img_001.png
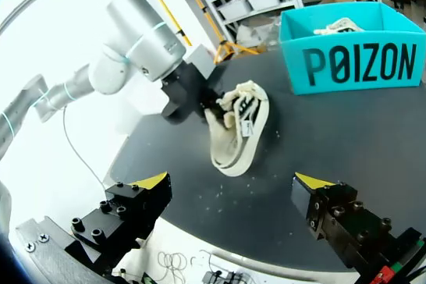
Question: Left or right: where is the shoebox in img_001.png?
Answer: right

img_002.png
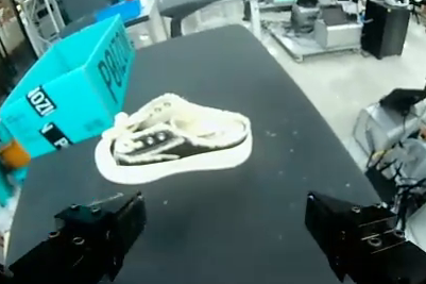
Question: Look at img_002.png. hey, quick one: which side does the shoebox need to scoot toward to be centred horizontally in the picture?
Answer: right

